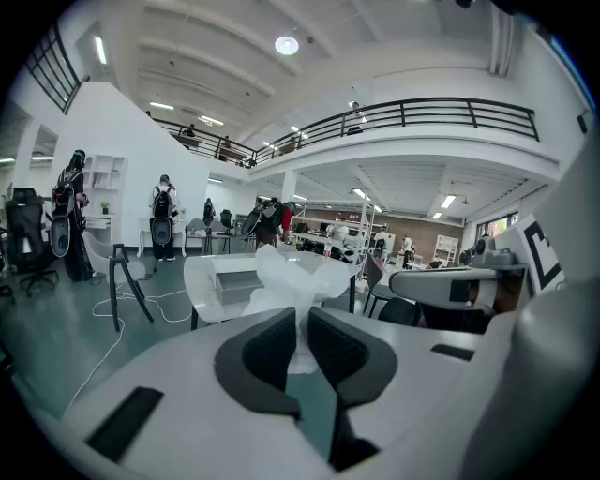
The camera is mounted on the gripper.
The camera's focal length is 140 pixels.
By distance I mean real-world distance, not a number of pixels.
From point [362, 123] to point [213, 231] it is 4.1 m.
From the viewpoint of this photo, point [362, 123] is 2.3 m away.
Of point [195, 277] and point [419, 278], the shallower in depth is point [419, 278].
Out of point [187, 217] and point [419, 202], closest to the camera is point [187, 217].
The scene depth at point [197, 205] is 2.8 m.
